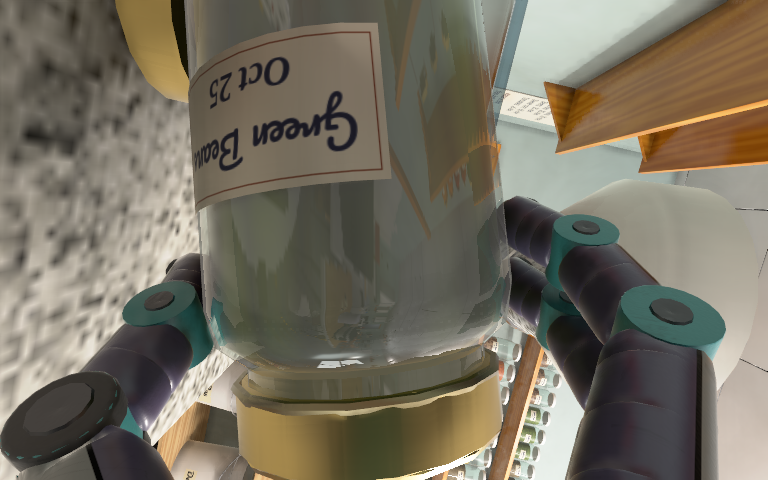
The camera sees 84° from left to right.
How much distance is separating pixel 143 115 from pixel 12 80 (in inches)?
1.72

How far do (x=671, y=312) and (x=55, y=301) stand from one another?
0.136 meters

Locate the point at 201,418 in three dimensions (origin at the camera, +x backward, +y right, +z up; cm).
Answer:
(-243.4, -104.0, -101.8)

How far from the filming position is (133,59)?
117 mm

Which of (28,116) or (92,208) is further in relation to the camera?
(92,208)

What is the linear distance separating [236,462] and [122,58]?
2.501 metres

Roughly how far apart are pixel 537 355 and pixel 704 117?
1685mm

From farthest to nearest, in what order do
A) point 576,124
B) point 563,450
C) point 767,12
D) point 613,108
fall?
point 563,450
point 576,124
point 613,108
point 767,12

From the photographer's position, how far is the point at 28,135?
3.54 inches

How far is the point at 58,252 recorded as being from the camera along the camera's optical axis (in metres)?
0.106

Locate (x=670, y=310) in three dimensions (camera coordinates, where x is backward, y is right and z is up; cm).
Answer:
(-6.9, 4.7, -1.1)

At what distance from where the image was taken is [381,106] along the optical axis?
80 millimetres

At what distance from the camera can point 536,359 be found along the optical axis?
229.7cm

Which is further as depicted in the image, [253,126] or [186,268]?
[186,268]

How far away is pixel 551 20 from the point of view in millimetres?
1114

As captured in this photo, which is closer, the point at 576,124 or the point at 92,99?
the point at 92,99

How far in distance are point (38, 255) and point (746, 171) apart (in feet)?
8.200

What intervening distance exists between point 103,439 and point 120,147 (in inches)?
3.32

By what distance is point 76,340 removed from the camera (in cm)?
12.0

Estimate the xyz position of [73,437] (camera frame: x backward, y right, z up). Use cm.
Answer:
(-6.6, -4.8, -3.1)

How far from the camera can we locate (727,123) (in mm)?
1242

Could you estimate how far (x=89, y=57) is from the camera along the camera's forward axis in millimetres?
101

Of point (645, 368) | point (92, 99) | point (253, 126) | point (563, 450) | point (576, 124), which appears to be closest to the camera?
point (645, 368)
